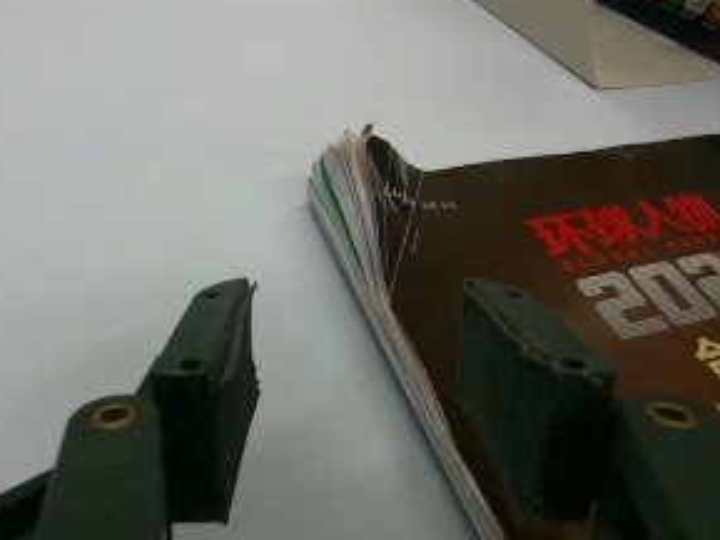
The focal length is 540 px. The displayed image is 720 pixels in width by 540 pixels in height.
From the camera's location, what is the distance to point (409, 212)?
17.7 centimetres

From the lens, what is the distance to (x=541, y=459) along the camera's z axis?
0.075 metres

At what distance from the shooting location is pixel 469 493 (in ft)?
0.383

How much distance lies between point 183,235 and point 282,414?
0.224 ft

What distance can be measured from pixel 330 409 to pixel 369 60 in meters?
0.195

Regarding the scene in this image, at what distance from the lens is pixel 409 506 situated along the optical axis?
0.118m

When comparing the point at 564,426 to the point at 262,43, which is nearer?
the point at 564,426

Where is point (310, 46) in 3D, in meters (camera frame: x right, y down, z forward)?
(-0.025, -0.112, 0.271)

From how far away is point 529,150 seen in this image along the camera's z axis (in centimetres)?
23.2

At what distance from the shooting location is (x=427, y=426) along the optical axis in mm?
128

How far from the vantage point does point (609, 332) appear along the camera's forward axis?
0.522 ft

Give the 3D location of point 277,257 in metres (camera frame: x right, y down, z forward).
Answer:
(-0.025, -0.004, 0.164)

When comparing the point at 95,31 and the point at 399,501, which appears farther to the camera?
the point at 95,31

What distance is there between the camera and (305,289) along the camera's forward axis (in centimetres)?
15.7

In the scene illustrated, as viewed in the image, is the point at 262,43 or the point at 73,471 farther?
the point at 262,43

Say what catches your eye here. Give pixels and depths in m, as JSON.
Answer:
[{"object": "cover", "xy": [658, 292], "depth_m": 0.174}]

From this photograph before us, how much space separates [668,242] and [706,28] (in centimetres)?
21.3

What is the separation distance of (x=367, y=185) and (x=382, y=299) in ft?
0.112
